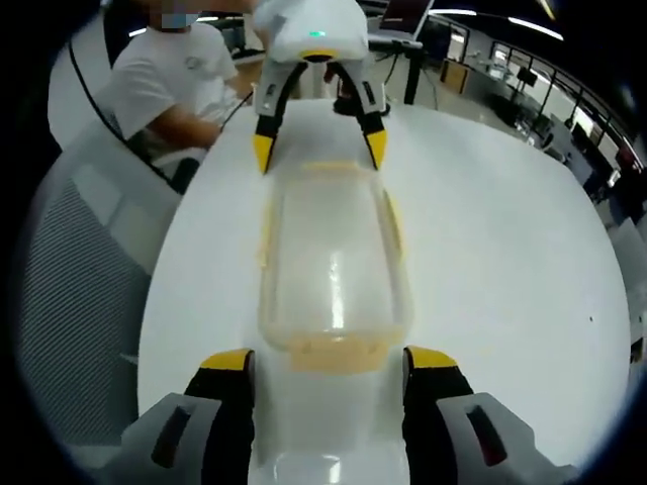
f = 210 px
> Tell me the distance from the viewpoint to pixel x=300, y=316. (in centimeters) Round it. Return JSON.
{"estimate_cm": 15}
> 11 centimeters — is pixel x=242, y=233 closer than that to the camera? Return JSON.
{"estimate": false}
> Answer this for the image: pixel x=396, y=401 closer to the camera than pixel x=241, y=345? Return JSON.
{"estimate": true}
> For this image, determine the depth of pixel x=291, y=345. (in centimeters) Round it. Return JSON.
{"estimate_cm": 14}
> Compute the norm of the vector from pixel x=241, y=345 to pixel x=464, y=175. (in centimeters) Round it. Return JSON.
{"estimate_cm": 33}
> At what distance from the camera does pixel x=228, y=168 appear? (in centimeters) Round it. Return JSON.
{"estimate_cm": 24}
> depth of pixel x=464, y=175
(in centimeters) Round it. Return JSON.
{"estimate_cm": 24}
